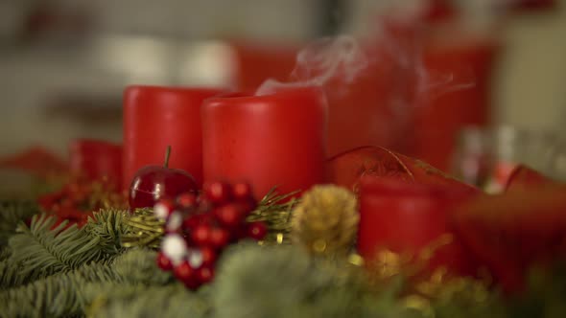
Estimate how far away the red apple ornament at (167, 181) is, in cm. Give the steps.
Edges: (131, 209), (185, 171)
True size ≈ 3.2 cm
Size in the image = √((185 − 131)² + (209 − 171)²) = 66 px
Focal length ≈ 1620 px
Depth = focal length × true size / size in the image = 1620 × 3.2 / 66 = 78.5 cm
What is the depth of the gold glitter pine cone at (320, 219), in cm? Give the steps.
Edges: (324, 184), (324, 254)
True size ≈ 3.1 cm
Size in the image = 254 − 184 = 70 px
Depth = focal length × true size / size in the image = 1620 × 3.1 / 70 = 71.7 cm
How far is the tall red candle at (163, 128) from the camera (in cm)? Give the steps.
Edges: (127, 88), (126, 188)
True size ≈ 5.2 cm
Size in the image = √((127 − 126)² + (188 − 88)²) = 100 px
Depth = focal length × true size / size in the image = 1620 × 5.2 / 100 = 84.2 cm
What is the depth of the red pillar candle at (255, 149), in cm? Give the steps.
Edges: (202, 141), (323, 141)
True size ≈ 5.9 cm
Size in the image = 323 − 202 = 121 px
Depth = focal length × true size / size in the image = 1620 × 5.9 / 121 = 79.0 cm
